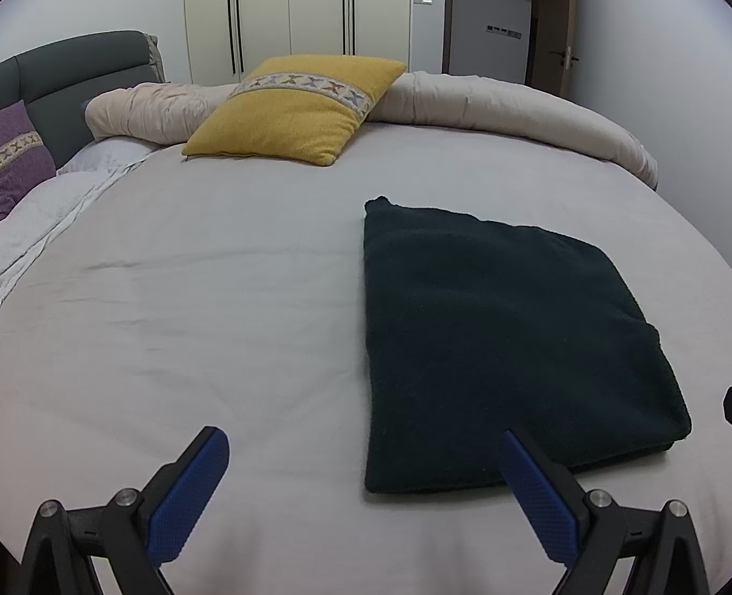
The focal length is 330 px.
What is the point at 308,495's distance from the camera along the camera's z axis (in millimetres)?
151

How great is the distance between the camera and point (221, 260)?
0.31m

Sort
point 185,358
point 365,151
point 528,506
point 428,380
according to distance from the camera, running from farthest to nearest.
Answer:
point 365,151 > point 185,358 > point 428,380 > point 528,506

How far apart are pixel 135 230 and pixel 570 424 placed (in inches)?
21.89

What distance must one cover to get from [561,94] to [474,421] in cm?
235.5

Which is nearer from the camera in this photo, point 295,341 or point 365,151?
point 295,341

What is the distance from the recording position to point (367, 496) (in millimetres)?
151

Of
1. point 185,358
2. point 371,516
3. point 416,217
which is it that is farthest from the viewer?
point 416,217

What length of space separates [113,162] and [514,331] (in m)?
1.03

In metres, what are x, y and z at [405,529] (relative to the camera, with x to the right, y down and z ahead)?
(0.021, 0.120, 0.137)

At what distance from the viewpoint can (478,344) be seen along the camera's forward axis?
0.634 ft

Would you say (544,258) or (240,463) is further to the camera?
(544,258)

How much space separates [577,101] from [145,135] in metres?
2.31

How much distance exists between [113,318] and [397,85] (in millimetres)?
764

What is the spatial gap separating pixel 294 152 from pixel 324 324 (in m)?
0.42

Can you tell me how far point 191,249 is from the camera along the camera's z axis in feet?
1.10

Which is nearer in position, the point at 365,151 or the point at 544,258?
the point at 544,258

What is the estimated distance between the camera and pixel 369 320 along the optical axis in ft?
0.72

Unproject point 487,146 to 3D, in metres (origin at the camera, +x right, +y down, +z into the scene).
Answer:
(0.269, -0.342, 0.633)

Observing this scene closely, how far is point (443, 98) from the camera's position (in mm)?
680

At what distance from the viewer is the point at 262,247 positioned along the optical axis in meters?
0.33

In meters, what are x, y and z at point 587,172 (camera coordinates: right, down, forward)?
(0.494, -0.294, 0.566)

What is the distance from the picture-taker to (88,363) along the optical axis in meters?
0.21
